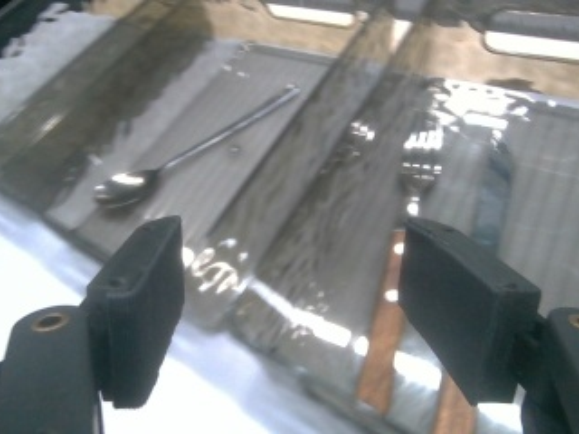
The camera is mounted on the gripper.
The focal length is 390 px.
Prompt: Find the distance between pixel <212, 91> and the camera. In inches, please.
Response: 14.0 in.

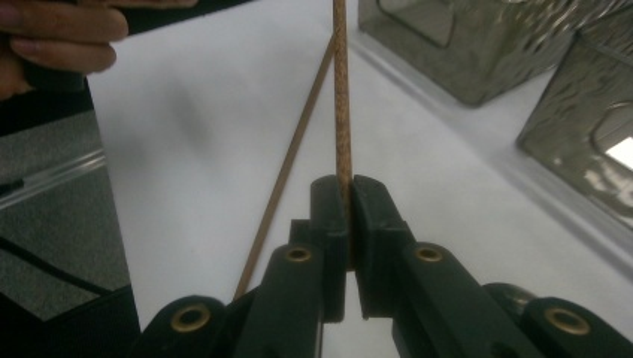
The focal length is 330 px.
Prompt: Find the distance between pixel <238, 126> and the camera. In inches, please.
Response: 9.5 in.

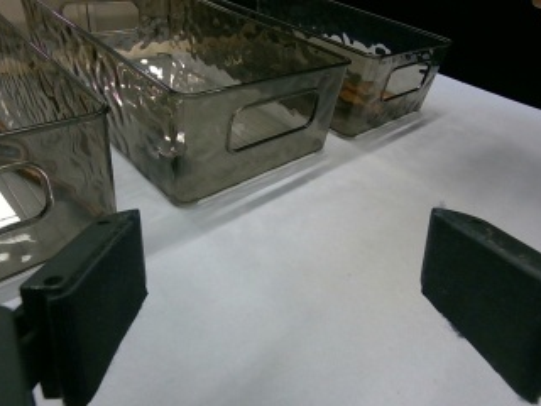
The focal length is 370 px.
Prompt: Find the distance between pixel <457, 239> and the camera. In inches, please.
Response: 3.4 in.

